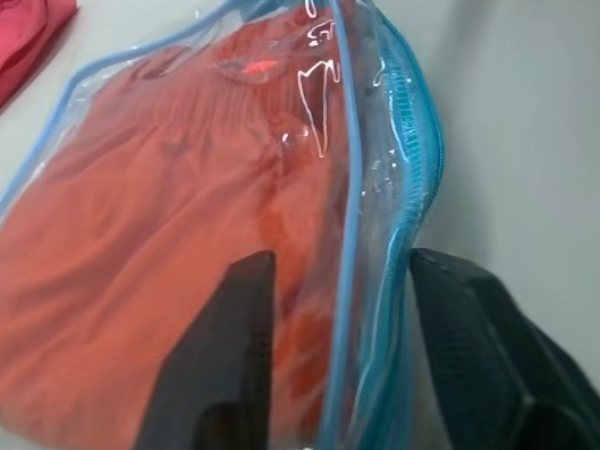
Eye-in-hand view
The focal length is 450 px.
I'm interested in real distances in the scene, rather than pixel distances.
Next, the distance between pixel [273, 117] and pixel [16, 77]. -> about 422 millimeters
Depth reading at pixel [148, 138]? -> about 193 millimeters
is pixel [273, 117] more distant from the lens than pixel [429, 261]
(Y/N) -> Y
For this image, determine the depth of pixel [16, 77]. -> about 455 millimeters
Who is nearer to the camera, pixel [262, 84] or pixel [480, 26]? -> pixel [262, 84]
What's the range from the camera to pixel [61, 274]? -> about 171 millimeters
